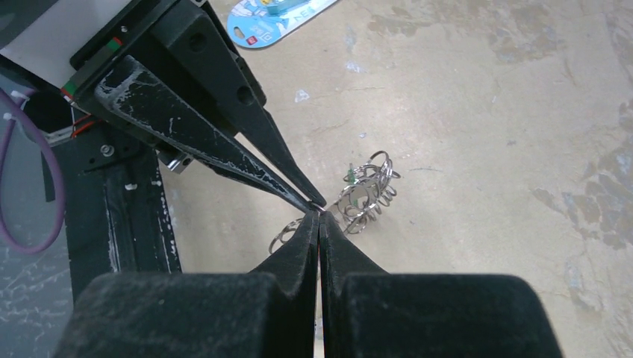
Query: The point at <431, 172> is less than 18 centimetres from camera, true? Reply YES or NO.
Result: NO
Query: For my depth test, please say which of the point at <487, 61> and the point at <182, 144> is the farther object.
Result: the point at <487, 61>
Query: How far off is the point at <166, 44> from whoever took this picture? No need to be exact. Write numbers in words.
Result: twelve centimetres
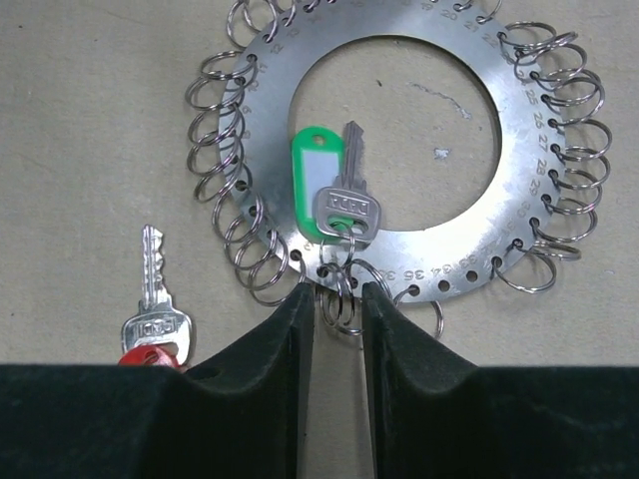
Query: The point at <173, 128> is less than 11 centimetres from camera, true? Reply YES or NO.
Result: NO
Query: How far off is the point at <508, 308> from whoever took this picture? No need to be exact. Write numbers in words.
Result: sixteen centimetres
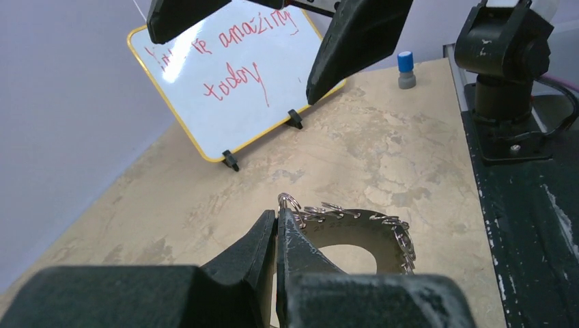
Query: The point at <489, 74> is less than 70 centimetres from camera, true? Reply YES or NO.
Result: YES
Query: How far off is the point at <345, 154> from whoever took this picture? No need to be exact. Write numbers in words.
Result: forty-seven centimetres
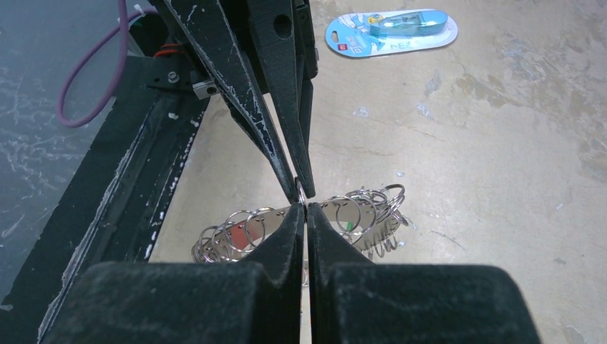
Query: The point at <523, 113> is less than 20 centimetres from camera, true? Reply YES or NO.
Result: NO
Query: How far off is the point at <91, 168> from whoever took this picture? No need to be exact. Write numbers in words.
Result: thirty-three centimetres
